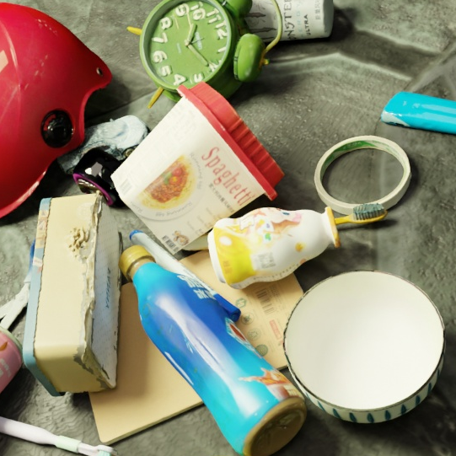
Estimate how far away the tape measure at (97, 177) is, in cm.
78.1
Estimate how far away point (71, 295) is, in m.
0.646
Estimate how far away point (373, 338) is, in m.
0.557
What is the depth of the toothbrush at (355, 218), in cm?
69.9
